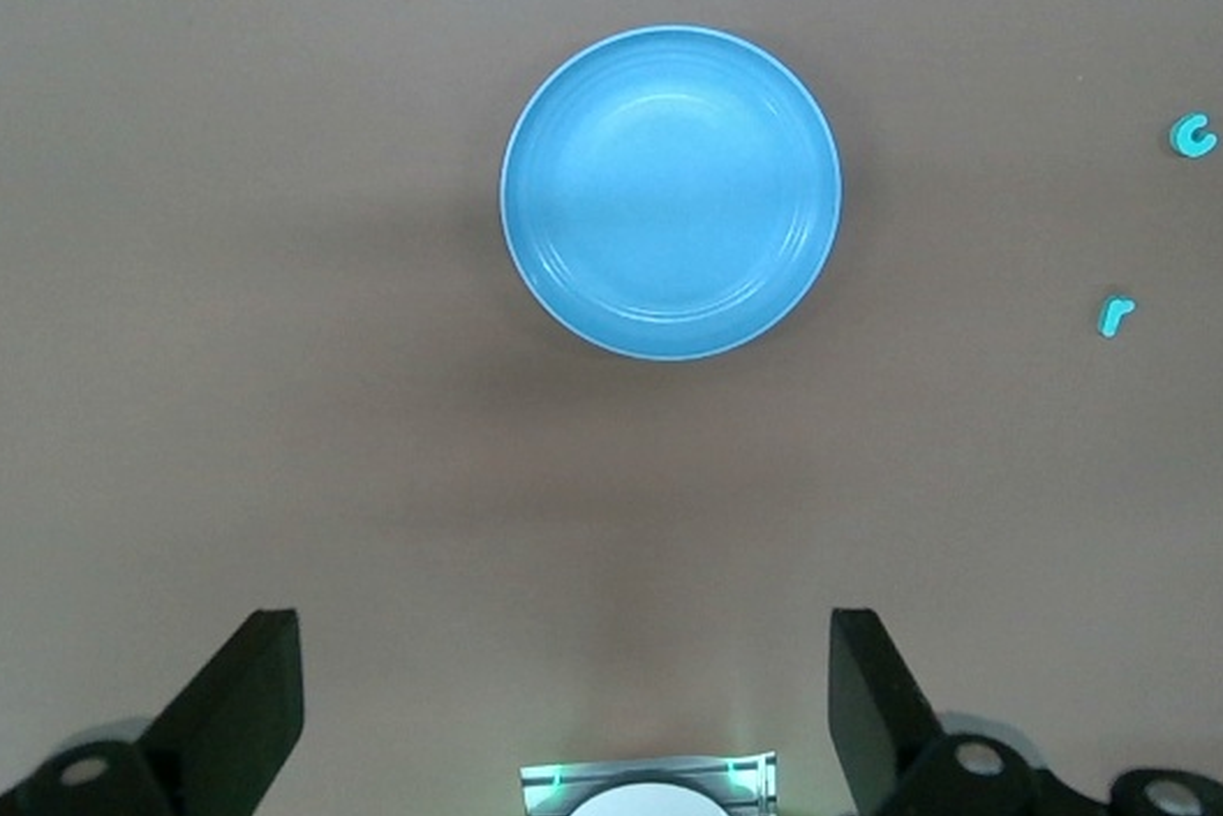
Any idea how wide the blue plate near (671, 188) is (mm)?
197
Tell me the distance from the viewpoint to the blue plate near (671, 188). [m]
0.539
